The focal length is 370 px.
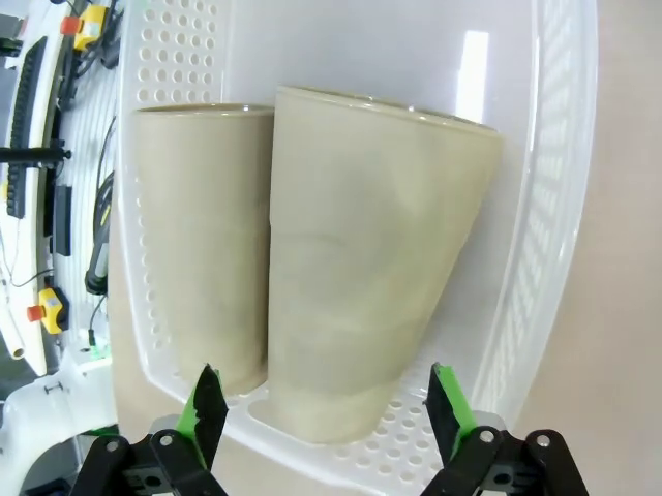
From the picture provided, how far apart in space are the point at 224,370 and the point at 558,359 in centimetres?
18.3

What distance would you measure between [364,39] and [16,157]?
1.839 feet

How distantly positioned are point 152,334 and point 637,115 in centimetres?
30.8

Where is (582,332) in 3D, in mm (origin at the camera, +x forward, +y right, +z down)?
(168, 134, 38)

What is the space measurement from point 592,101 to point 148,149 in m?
0.217

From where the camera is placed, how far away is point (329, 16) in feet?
0.684

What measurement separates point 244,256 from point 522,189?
143 millimetres

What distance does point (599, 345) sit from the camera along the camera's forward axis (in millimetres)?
165

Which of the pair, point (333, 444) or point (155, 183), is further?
point (333, 444)

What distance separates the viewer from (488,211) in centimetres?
18.6

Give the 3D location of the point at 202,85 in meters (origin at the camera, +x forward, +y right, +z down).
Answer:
(0.208, -0.082, -0.111)

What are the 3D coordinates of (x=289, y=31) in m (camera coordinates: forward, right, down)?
(0.222, -0.030, -0.158)

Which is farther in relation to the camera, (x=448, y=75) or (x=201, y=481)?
(x=448, y=75)

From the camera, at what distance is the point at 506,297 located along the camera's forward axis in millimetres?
186

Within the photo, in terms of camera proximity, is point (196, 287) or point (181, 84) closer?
point (196, 287)

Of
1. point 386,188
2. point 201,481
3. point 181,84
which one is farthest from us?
point 181,84

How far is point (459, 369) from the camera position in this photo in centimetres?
20.2

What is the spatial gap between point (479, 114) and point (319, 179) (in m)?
0.116

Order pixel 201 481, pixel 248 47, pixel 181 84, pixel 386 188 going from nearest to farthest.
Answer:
pixel 201 481 < pixel 386 188 < pixel 181 84 < pixel 248 47

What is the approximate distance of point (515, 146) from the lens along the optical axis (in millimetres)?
174

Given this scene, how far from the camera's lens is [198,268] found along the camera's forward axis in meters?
0.162

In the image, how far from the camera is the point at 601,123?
0.151 m

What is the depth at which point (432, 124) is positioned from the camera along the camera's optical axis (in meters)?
0.100
